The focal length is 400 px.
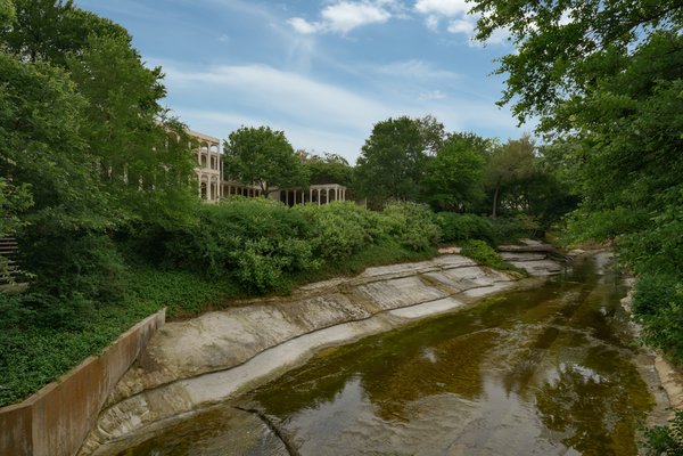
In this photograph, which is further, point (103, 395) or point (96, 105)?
point (96, 105)

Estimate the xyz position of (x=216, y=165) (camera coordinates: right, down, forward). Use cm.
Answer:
(-1596, -795, 5172)

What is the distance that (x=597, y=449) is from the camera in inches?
306

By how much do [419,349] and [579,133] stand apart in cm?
962

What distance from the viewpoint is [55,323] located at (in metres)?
8.78

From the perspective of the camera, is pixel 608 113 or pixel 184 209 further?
pixel 184 209

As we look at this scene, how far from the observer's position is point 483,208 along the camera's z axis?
45531 mm

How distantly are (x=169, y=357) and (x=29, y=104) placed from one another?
667 centimetres

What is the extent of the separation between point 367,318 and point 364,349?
309 centimetres

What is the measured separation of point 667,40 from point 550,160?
2534 centimetres

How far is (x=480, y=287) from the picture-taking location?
2555 centimetres

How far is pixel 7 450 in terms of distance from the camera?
5777 millimetres

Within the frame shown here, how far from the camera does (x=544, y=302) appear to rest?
72.2 feet

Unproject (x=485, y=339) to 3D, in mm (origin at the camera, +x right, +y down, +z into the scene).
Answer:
(5427, 4183, 15219)

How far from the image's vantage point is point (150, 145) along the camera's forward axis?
12.6 m

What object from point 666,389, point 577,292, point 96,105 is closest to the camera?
point 666,389

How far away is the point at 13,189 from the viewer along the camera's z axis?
746cm

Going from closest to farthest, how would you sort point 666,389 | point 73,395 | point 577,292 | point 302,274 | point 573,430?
point 73,395
point 573,430
point 666,389
point 302,274
point 577,292

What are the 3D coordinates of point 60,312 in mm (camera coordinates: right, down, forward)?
(-6080, 1838, 8750)

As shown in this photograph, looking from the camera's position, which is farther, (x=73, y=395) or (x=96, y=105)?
(x=96, y=105)

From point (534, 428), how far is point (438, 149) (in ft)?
141

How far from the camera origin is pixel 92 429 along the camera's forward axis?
7953 mm

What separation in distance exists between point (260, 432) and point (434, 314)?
40.5 feet
